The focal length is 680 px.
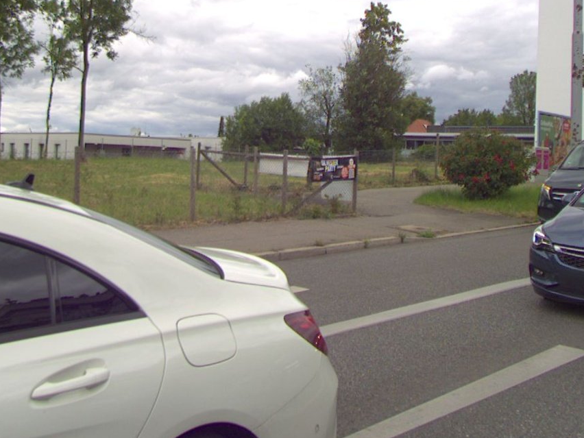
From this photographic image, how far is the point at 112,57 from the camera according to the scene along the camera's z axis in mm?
31197

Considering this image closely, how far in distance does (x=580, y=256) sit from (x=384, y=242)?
16.0 feet

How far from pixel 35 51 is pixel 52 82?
2380mm

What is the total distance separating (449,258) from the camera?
9902mm

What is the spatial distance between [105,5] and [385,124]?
35.1 metres

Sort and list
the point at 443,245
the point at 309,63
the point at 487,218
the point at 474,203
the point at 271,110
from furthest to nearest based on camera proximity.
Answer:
1. the point at 309,63
2. the point at 271,110
3. the point at 474,203
4. the point at 487,218
5. the point at 443,245

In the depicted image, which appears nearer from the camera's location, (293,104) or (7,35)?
(7,35)

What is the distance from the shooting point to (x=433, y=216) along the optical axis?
1563 cm

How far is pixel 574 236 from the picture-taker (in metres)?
6.75

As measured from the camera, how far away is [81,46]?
32.8m

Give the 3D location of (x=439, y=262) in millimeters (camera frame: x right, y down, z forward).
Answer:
(1946, 549, 9487)

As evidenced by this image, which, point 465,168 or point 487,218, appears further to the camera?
point 465,168

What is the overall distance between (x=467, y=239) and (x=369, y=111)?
158ft

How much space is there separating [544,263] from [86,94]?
93.7 feet

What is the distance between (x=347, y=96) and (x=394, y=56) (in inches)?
358

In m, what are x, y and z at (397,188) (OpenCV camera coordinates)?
(3.42, -0.97, 22.80)

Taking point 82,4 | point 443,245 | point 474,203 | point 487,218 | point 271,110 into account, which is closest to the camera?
point 443,245

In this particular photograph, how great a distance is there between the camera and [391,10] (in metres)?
64.5

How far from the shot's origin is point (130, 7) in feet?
101

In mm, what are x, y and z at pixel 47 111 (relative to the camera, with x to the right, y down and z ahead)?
(-14474, -6062, 38731)

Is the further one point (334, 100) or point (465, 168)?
point (334, 100)

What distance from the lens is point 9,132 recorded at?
65.4 meters

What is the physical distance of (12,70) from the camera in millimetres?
37010
